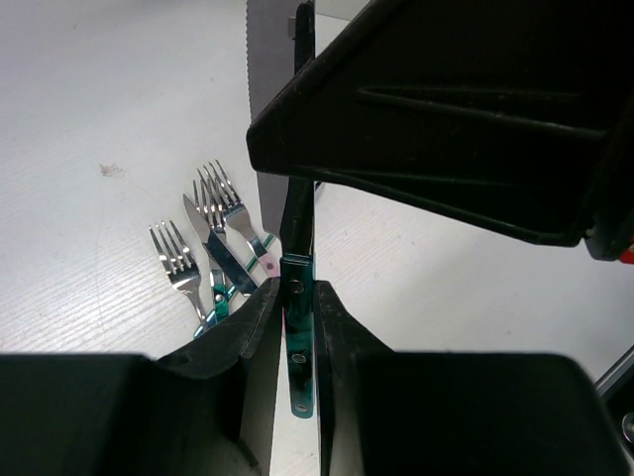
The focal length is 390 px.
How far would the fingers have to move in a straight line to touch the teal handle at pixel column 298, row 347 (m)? 0.022 m
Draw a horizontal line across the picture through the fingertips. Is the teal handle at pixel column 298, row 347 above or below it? below
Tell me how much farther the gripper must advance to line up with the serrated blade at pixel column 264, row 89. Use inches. 1.2 in
